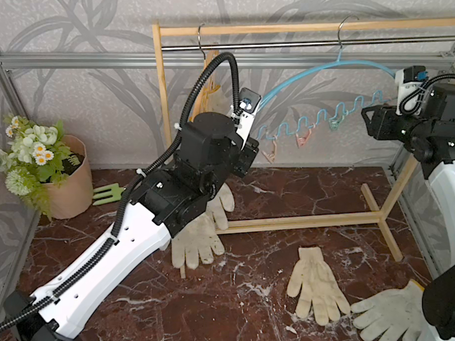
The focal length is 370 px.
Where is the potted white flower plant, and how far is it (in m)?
(50, 167), 0.890 m
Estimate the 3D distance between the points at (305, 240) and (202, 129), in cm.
67.3
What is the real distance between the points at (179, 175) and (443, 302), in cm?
41.0
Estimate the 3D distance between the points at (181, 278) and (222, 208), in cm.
22.6
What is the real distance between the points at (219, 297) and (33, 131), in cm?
60.5
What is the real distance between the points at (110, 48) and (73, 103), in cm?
22.2
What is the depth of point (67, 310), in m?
0.429
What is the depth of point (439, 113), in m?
0.632
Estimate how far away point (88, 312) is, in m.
0.458
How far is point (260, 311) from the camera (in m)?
0.915
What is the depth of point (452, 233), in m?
0.549
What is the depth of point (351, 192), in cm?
116.4
